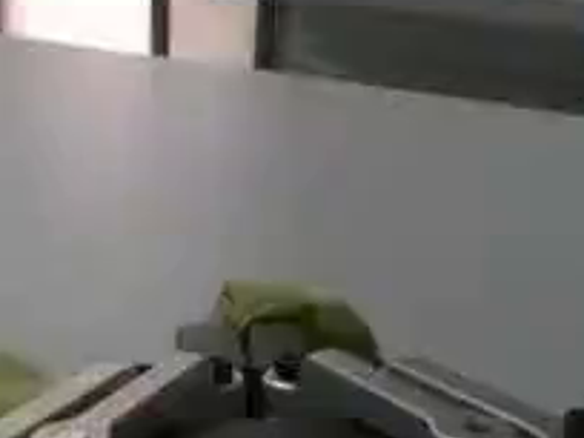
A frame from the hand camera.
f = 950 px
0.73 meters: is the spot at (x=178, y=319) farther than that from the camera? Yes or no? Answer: No.
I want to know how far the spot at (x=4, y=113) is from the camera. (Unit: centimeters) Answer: Roughly 50.8 centimeters.
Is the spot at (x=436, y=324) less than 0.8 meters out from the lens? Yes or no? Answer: Yes.
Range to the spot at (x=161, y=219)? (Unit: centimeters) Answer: Around 41.3 centimeters.
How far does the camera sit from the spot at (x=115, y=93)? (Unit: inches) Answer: Somewhere near 21.4 inches.
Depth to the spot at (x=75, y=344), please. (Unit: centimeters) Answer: 32.8 centimeters or so.
